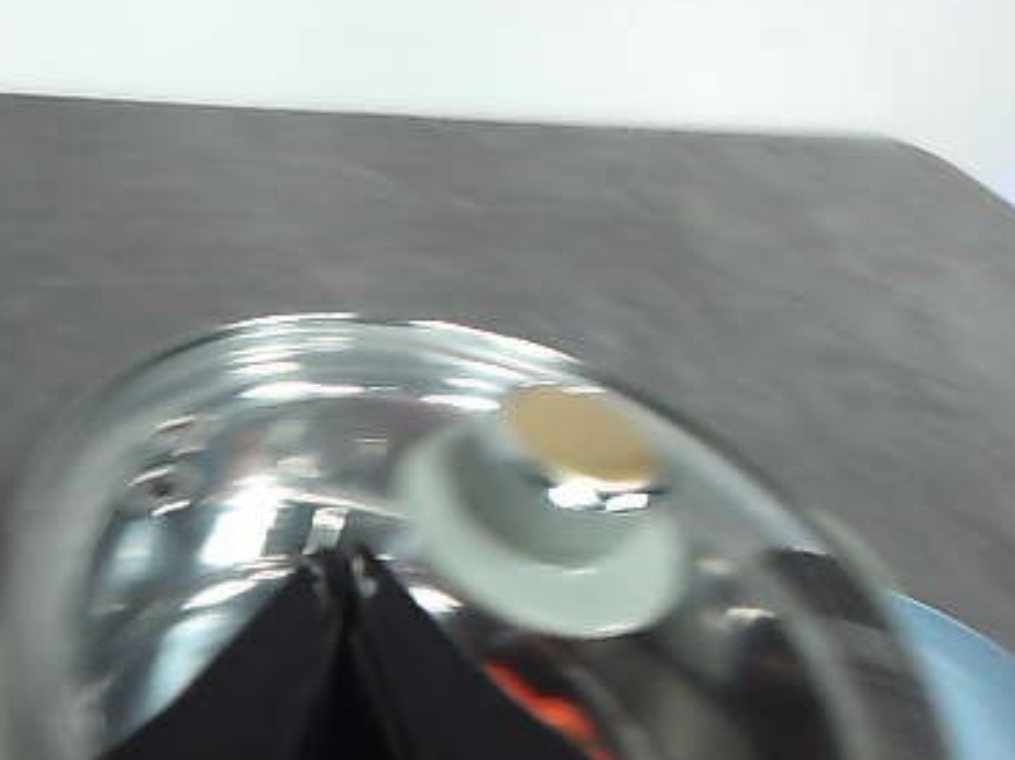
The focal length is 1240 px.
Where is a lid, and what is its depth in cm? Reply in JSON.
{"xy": [629, 580], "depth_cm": 28.3}
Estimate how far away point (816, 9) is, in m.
1.007
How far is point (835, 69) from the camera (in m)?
1.061
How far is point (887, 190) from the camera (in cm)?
103.8
